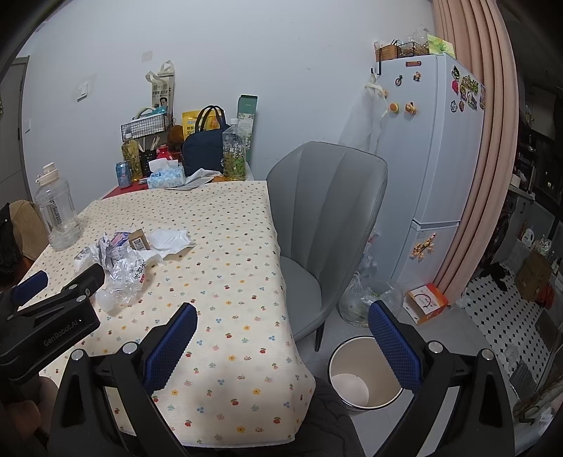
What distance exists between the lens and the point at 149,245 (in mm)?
386

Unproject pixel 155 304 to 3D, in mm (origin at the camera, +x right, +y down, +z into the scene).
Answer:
(-184, 94, 269)

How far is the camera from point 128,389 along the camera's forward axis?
0.137ft

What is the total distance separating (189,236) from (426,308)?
1277 millimetres

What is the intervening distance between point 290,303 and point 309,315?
75mm

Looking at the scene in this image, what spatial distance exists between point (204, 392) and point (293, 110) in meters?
1.217

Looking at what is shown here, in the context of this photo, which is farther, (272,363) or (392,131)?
(392,131)

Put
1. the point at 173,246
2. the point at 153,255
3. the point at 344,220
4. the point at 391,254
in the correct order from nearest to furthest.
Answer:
the point at 153,255
the point at 173,246
the point at 344,220
the point at 391,254

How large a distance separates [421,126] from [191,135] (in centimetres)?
100.6

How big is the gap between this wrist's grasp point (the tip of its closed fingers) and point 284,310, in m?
0.175

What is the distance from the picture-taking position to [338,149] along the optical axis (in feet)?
2.305

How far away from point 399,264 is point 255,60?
133.2 centimetres

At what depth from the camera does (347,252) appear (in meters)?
0.572

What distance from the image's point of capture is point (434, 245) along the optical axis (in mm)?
998

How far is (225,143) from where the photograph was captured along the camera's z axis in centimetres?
68.7

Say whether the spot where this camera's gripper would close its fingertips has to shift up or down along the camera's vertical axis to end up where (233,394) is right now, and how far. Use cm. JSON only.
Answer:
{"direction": "down", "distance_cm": 12.3}

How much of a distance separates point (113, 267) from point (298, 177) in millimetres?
665

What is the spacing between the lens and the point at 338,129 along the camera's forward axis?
111.5 cm

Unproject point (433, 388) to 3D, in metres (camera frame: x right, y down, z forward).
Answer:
(0.047, 0.046, 0.042)

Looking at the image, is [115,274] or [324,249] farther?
[324,249]

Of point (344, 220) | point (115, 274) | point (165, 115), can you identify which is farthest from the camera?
point (165, 115)

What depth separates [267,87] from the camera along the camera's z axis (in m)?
0.923

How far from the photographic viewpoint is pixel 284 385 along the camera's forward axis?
0.193 metres

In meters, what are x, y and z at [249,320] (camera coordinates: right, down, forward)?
(-0.042, 0.103, 0.266)

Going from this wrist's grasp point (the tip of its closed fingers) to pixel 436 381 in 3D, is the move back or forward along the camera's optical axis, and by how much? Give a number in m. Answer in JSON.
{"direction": "back", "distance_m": 0.085}

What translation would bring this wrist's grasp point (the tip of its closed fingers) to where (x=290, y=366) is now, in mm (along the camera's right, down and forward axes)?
(9, 107, 88)

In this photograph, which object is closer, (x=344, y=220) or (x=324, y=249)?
(x=344, y=220)
